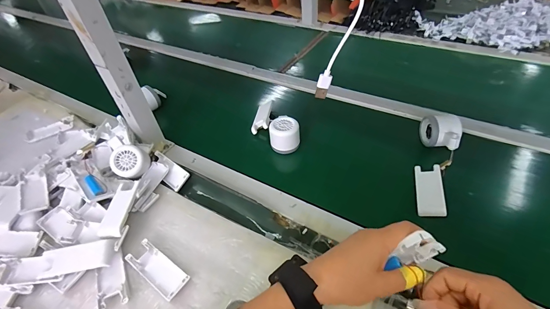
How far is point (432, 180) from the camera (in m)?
0.493
